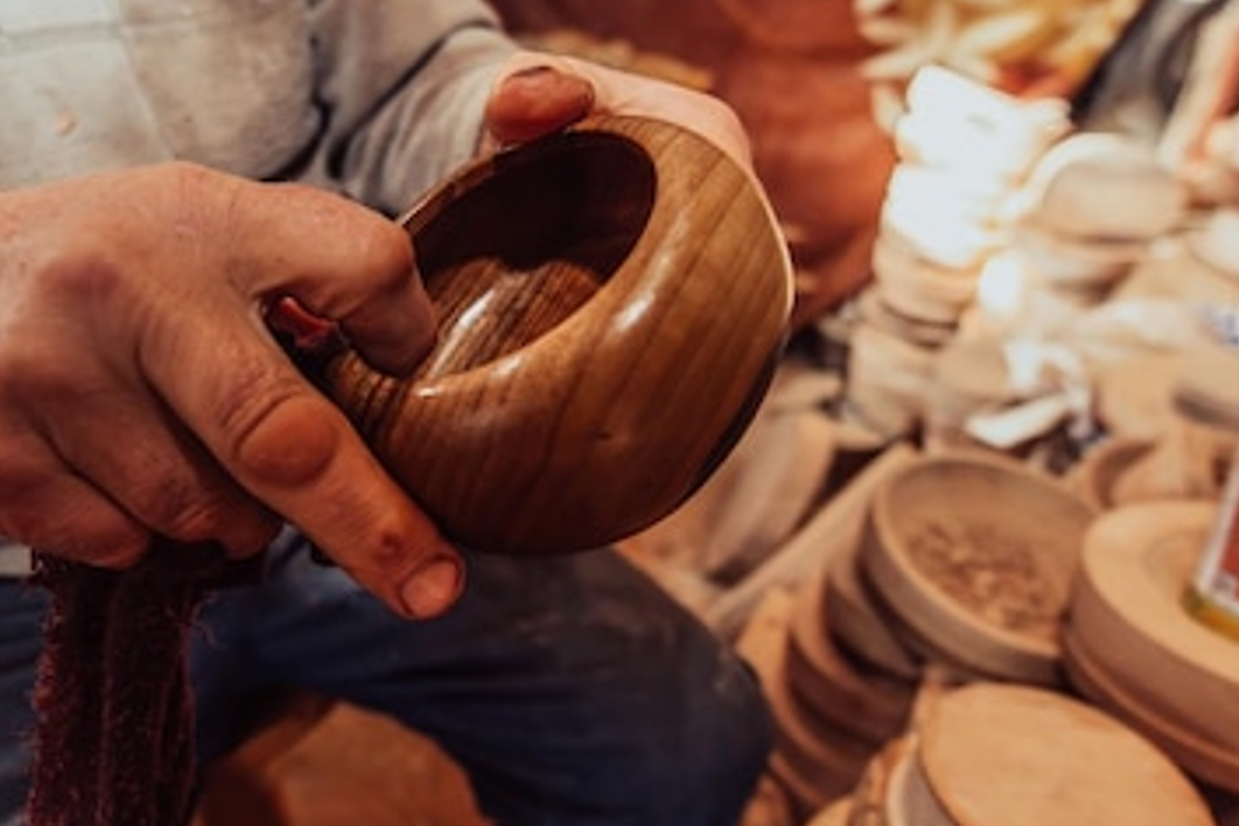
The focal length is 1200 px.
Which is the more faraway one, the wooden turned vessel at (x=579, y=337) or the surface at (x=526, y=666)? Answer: surface at (x=526, y=666)
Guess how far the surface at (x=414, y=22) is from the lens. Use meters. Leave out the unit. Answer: 0.576
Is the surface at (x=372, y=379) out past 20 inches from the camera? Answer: no
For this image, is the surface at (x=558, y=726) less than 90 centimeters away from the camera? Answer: yes
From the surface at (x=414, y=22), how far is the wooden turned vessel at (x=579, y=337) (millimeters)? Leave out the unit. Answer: 347
